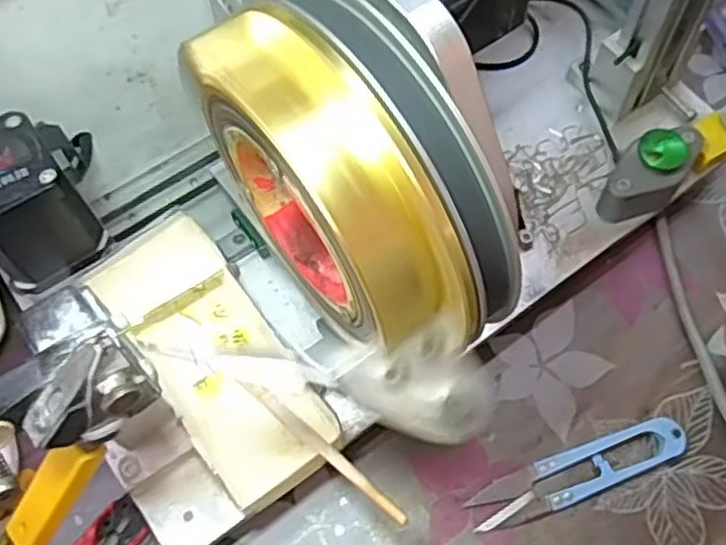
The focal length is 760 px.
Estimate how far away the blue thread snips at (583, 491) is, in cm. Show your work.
Opposite edges: (466, 506), (682, 427)
Actual size ≈ 10.4 cm
Size in the image = sqrt((682 - 466)^2 + (506 - 427)^2) = 230 px
Depth = focal length * actual size / size in the image = 760 * 10.4 / 230 = 34.4 cm
